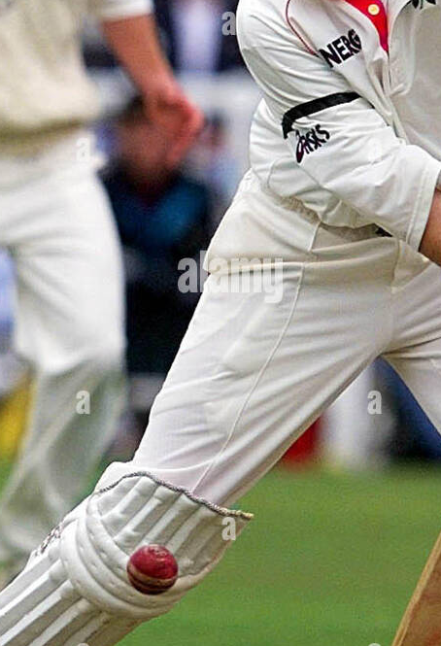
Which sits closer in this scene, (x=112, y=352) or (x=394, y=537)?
(x=112, y=352)

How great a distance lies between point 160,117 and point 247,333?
2.84 metres

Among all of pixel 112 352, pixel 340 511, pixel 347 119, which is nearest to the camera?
pixel 347 119

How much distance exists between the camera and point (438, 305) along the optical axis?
17.1ft

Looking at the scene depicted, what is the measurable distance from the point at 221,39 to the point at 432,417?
821cm

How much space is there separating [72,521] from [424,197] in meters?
0.99

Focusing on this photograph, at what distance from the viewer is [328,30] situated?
5.04 m

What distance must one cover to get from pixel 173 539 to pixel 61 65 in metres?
3.16

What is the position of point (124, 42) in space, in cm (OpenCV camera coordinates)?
(-30, -87, 815)

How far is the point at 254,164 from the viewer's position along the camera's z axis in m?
5.36

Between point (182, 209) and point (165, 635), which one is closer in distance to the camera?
point (165, 635)

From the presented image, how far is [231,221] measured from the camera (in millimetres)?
5371

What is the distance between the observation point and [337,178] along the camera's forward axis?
494cm

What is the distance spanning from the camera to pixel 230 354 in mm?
5180

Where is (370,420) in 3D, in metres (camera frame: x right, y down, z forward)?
(0.78, 0.50, 13.57)

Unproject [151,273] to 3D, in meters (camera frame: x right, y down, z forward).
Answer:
(-0.34, -0.24, 12.70)

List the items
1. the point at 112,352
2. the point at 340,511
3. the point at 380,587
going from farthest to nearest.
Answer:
the point at 340,511, the point at 380,587, the point at 112,352

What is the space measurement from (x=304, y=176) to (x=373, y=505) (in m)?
6.62

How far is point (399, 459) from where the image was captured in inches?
537

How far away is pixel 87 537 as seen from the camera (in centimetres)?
513

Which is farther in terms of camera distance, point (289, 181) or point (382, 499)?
point (382, 499)

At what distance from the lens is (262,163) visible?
5281mm

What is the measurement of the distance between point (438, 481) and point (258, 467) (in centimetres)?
753
